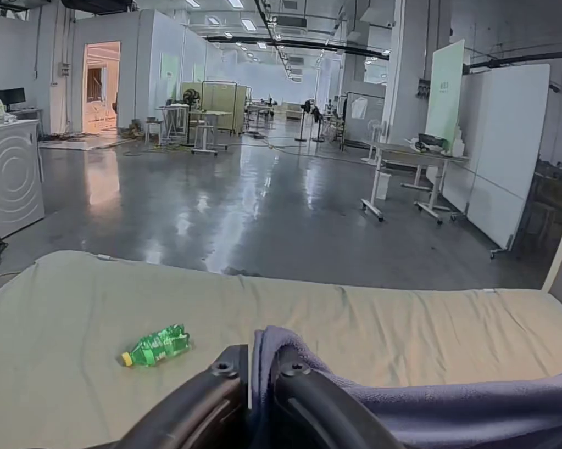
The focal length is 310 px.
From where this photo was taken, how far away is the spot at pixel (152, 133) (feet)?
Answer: Close to 19.1 feet.
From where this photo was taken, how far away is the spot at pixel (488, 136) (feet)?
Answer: Maybe 9.5 feet.
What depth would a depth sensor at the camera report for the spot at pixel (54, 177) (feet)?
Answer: About 10.7 feet from the camera.
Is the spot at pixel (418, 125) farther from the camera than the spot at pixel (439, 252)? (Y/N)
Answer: Y
